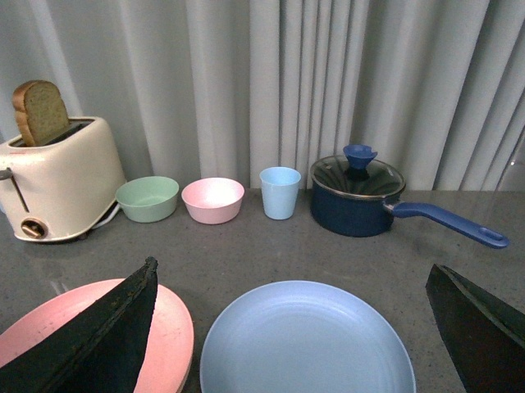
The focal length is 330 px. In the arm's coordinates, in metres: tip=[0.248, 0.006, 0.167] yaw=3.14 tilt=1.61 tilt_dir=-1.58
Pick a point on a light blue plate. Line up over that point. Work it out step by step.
Light blue plate: at (308, 345)
Spot straight below the gripper: below the image
Gap right in the image: about 0.038 m
Gap up in the image: about 0.181 m
Image right, in the arm's axes = (cos(yaw), sin(yaw)) = (cos(3.14), sin(3.14)) = (-1.000, 0.002)
Image up, in the arm's axes = (-sin(yaw), cos(yaw)) = (-0.002, -1.000)
Move = gap right * image right + gap up * image up = 0.038 * (-1.000, 0.002) + 0.181 * (-0.002, -1.000) = (-0.038, -0.181) m
Goal = tip + move = (0.248, 0.006) + (-0.038, -0.181) = (0.210, -0.175) m
Distance to move = sqrt((-0.038)^2 + (-0.181)^2) = 0.185 m
Already lined up (within 0.02 m)? 0.185 >= 0.02, so no
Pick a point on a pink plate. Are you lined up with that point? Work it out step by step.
Pink plate: at (171, 328)
Spot straight below the gripper: below the image
Gap right in the image: about -0.122 m
Gap up in the image: about 0.190 m
Image right, in the arm's axes = (cos(yaw), sin(yaw)) = (cos(3.14), sin(3.14)) = (-1.000, 0.002)
Image up, in the arm's axes = (-sin(yaw), cos(yaw)) = (-0.002, -1.000)
Move = gap right * image right + gap up * image up = -0.122 * (-1.000, 0.002) + 0.190 * (-0.002, -1.000) = (0.122, -0.190) m
Goal = tip + move = (0.248, 0.006) + (0.122, -0.190) = (0.370, -0.184) m
Distance to move = sqrt(0.122^2 + (-0.190)^2) = 0.226 m
Lined up (within 0.02 m)? 0.226 >= 0.02, so no
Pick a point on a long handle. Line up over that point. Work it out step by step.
Long handle: at (447, 223)
Spot straight below the gripper: below the image
Gap right in the image: about 0.246 m
Gap up in the image: about 0.308 m
Image right, in the arm's axes = (cos(yaw), sin(yaw)) = (cos(3.14), sin(3.14)) = (-1.000, 0.002)
Image up, in the arm's axes = (-sin(yaw), cos(yaw)) = (-0.002, -1.000)
Move = gap right * image right + gap up * image up = 0.246 * (-1.000, 0.002) + 0.308 * (-0.002, -1.000) = (-0.247, -0.308) m
Goal = tip + move = (0.248, 0.006) + (-0.247, -0.308) = (0.001, -0.302) m
Distance to move = sqrt((-0.247)^2 + (-0.308)^2) = 0.395 m
Already lined up (within 0.02 m)? 0.395 >= 0.02, so no
